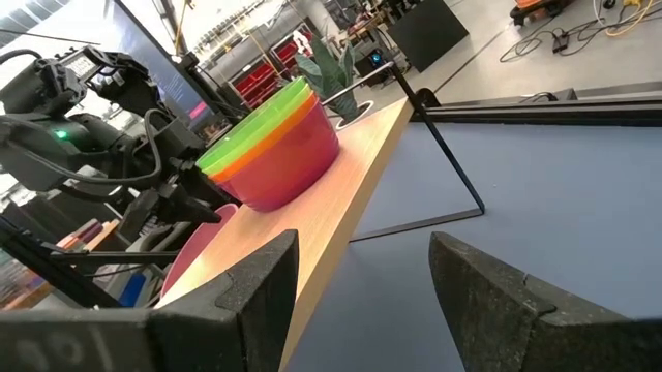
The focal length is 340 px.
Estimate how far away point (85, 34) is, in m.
3.037
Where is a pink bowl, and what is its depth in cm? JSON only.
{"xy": [286, 169], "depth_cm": 25.4}
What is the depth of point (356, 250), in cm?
43.6
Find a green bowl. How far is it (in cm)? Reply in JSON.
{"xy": [259, 124], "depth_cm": 24.6}
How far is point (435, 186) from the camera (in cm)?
43.7
